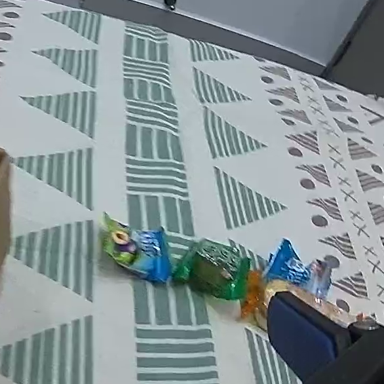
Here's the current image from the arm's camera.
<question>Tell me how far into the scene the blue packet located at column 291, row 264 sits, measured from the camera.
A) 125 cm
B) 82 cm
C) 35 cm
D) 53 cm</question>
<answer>C) 35 cm</answer>
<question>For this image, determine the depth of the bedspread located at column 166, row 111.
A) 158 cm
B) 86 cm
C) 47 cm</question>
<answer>C) 47 cm</answer>
